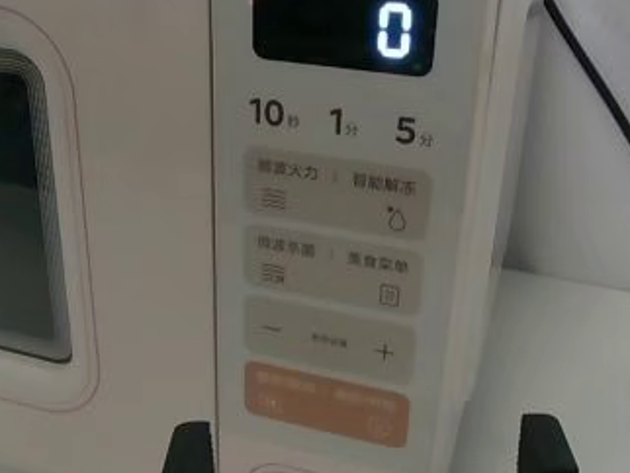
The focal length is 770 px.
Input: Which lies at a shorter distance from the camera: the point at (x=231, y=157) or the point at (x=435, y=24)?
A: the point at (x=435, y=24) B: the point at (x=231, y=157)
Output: A: the point at (x=435, y=24)
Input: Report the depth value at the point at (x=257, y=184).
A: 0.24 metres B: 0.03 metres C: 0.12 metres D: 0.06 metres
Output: A: 0.24 metres
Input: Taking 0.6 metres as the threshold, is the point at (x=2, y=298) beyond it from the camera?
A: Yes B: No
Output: B: No
